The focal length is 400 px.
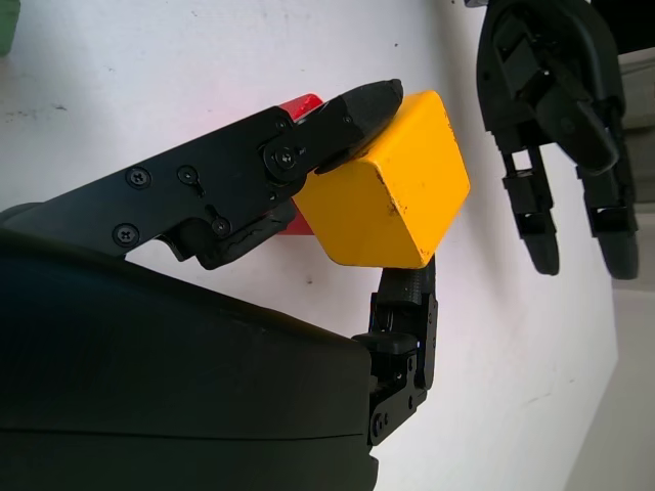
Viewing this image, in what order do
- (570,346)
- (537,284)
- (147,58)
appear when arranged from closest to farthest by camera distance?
(147,58), (537,284), (570,346)

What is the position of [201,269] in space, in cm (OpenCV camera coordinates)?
(-6.6, 1.1, 19.6)

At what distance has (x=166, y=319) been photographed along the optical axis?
0.187 feet

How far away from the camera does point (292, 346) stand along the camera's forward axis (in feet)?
0.241

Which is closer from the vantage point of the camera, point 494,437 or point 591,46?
point 591,46

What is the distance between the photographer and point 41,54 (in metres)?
0.149

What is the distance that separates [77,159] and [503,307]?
406 millimetres

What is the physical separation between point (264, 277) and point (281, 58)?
12.2 centimetres

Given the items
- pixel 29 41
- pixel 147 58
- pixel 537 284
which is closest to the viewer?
pixel 29 41

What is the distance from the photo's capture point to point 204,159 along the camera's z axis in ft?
0.258

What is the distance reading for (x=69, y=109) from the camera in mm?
155

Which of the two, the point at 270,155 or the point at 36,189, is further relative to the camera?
the point at 36,189

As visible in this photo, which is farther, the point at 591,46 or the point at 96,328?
the point at 591,46

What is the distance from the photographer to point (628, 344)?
2.759 ft

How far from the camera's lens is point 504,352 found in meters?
0.439

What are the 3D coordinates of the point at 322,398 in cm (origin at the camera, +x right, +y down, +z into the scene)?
(-0.3, 3.0, 8.0)

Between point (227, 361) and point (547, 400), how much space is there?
590 millimetres

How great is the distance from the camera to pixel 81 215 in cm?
6.5

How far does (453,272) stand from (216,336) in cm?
32.2

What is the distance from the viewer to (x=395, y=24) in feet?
0.941

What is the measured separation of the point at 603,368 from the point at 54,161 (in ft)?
2.832

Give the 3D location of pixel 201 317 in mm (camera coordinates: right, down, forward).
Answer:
(-20, 11, 61)

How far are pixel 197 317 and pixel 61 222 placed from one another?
0.027 meters
